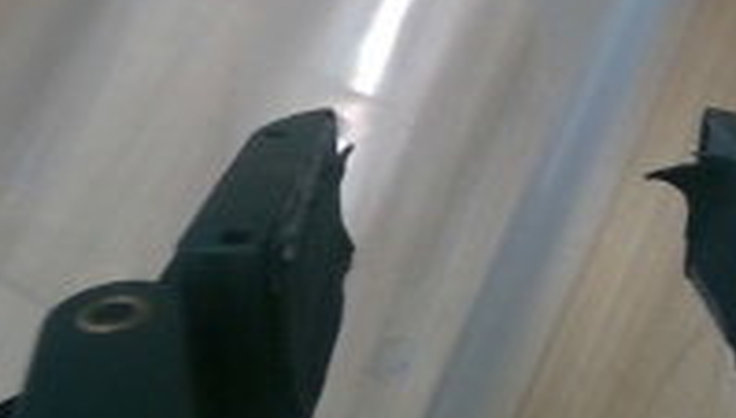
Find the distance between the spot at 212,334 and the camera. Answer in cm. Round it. 8 centimetres
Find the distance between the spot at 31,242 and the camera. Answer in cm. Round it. 22 centimetres
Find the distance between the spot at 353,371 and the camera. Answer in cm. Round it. 19 centimetres
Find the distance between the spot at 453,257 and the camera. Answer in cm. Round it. 19 centimetres
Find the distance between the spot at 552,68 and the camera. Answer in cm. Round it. 19 centimetres
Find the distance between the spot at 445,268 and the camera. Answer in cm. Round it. 19 centimetres
